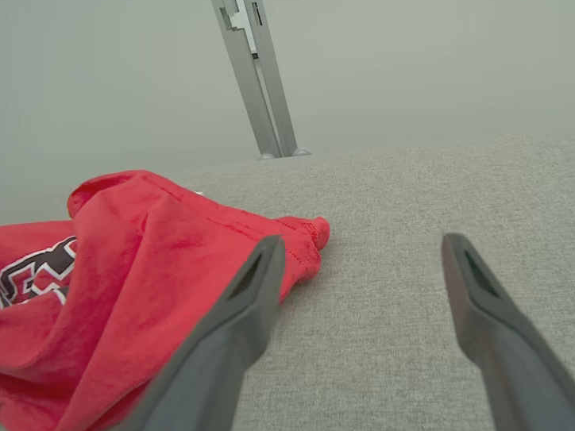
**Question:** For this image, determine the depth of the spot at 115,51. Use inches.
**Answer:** 28.8

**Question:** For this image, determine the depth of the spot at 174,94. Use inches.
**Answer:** 29.8

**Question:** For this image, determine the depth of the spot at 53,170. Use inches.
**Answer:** 35.4

